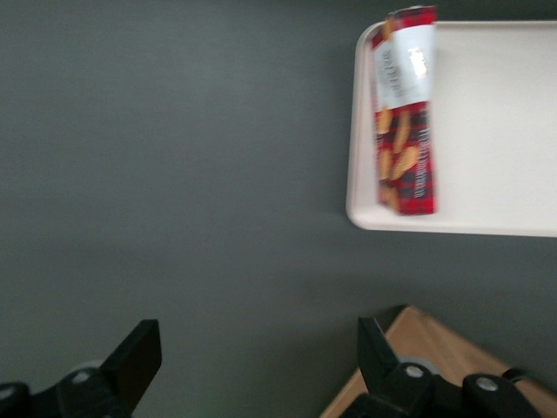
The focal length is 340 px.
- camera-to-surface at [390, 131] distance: 0.391 m.
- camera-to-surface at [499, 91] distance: 0.429 m.
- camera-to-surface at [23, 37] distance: 0.455 m.
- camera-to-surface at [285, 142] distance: 0.460 m.
